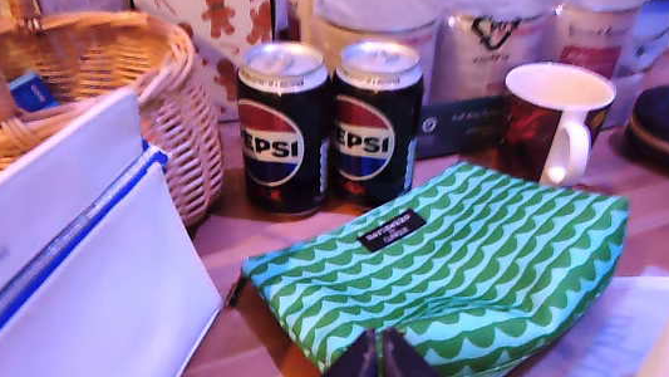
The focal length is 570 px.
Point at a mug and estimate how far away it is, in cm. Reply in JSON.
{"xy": [559, 102], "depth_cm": 42.9}
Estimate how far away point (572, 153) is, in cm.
40.9
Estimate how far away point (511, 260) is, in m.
0.343
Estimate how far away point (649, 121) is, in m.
0.497
